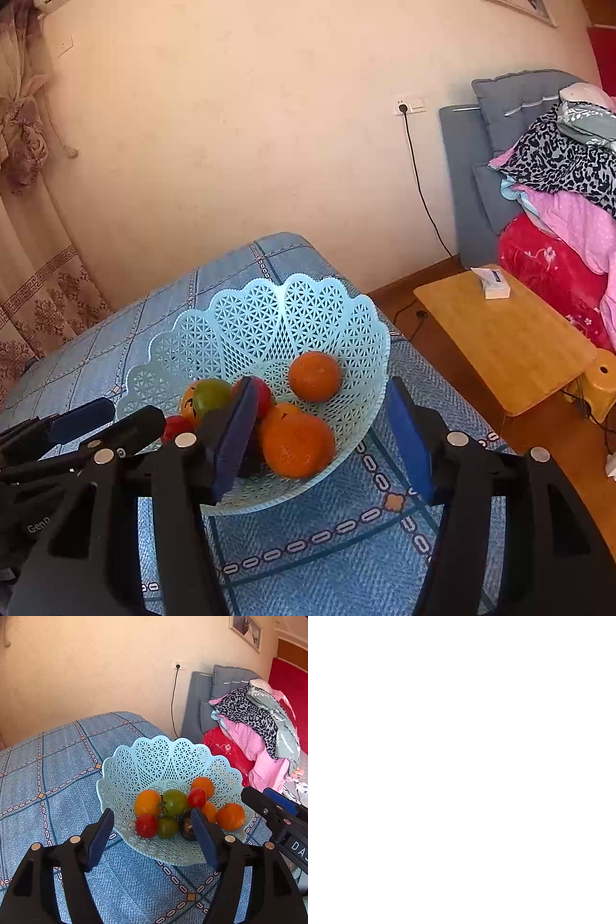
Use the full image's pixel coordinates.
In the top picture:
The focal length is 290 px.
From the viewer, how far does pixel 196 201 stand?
1.019m

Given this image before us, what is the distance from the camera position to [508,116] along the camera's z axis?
33.00 inches

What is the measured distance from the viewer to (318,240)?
123.0cm

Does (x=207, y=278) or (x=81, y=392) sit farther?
(x=207, y=278)

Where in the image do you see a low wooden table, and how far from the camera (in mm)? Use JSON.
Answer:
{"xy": [507, 337], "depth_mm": 694}

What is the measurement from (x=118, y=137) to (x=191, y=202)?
429mm

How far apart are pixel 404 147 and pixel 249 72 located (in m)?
0.730

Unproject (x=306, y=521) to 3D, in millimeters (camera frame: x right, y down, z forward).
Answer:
(-2, 127, 139)

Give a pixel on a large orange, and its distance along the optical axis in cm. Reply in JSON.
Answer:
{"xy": [297, 445], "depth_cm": 13.0}

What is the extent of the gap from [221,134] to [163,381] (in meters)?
1.010

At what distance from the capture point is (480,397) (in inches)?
26.56

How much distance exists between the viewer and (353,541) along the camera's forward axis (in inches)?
4.85

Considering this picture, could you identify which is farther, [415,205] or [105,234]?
[415,205]

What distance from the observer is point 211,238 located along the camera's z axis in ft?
3.626

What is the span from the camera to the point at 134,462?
2.81 inches

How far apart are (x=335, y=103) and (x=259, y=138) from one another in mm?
341

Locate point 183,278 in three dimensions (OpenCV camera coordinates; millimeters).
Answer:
(-242, -57, 532)

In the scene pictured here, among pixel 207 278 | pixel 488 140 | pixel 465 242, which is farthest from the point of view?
pixel 465 242

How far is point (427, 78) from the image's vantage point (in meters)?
0.940
